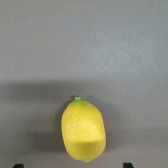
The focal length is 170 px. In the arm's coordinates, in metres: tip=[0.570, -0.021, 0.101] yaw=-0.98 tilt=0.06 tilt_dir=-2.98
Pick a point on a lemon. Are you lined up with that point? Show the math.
Lemon: pixel (83, 132)
Where the gripper would land: (77, 145)
Gap right in the image ≈ 0.008 m
Gap up in the image ≈ 0.017 m
Image right, in the arm's axes = (cos(yaw), sin(yaw)) = (cos(-0.98), sin(-0.98)) = (0.557, -0.830)
Image up, in the arm's axes = (-sin(yaw), cos(yaw)) = (0.830, 0.557)
Move = gap right × image right + gap up × image up = 0.008 × (0.557, -0.830) + 0.017 × (0.830, 0.557) = (0.019, 0.003) m
New position = tip + move = (0.570, -0.021) + (0.019, 0.003) = (0.589, -0.018) m
Distance to move = √(0.019² + 0.003²) = 0.019 m
Lined up (within 0.02 m)? 0.019 < 0.02, so yes
